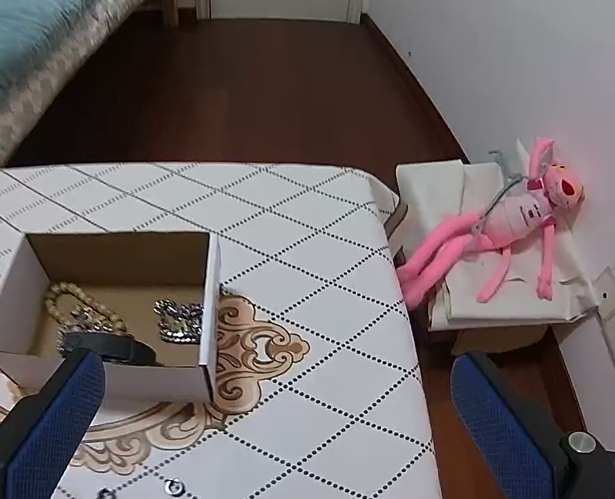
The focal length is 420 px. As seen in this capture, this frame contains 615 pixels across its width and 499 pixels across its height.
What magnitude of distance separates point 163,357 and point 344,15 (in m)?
2.317

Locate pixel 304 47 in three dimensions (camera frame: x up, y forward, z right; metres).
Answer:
(0.962, 1.835, -0.001)

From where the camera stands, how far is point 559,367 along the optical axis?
0.757 m

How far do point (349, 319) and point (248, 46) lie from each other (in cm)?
178.0

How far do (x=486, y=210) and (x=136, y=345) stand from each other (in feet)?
2.366

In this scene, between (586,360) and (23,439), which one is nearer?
(23,439)

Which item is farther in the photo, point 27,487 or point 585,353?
point 585,353

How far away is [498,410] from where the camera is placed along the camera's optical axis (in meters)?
0.083

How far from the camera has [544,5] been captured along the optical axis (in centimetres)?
71.7

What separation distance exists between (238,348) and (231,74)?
1494 millimetres

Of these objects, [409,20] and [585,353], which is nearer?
[585,353]

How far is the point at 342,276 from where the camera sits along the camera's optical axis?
40.1 centimetres

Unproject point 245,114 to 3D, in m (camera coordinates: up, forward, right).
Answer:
(0.470, 1.387, -0.211)

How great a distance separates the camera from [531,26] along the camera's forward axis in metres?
0.779

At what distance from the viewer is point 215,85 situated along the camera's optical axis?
4.970ft

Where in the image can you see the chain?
(179, 319)

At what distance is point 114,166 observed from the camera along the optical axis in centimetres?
47.3

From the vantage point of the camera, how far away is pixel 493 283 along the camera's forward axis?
0.727 m

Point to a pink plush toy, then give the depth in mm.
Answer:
[504,220], 770 mm
